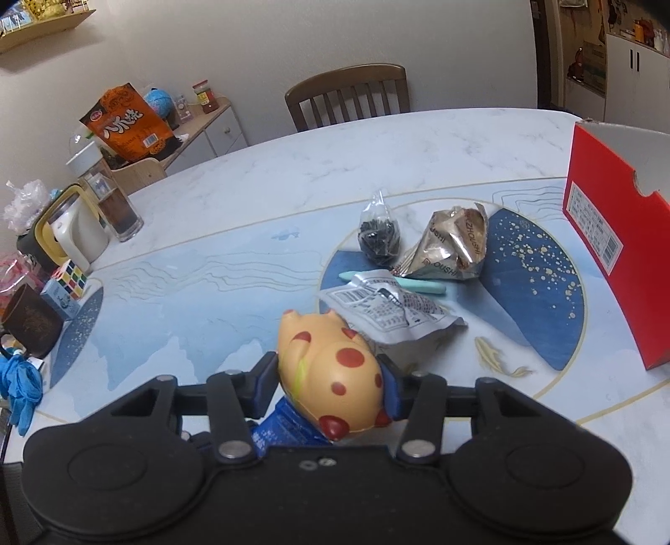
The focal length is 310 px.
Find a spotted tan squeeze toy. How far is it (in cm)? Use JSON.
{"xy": [331, 373], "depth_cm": 11.6}
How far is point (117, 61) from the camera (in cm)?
84.3
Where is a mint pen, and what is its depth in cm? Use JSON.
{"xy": [423, 286], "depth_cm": 24.8}
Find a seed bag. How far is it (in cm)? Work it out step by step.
Pixel: (379, 235)
Edge pixels: (359, 226), (399, 230)
Span in the image = √((399 - 359)² + (230 - 226)²) = 40 px
Physical span ≈ 3.8 cm
Distance from the camera = focal length × physical span / span in the image = 310 × 3.8 / 40 = 29.4 cm
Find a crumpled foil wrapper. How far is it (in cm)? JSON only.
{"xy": [452, 247], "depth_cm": 23.0}
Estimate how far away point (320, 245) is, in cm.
33.3
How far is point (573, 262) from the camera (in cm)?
22.8
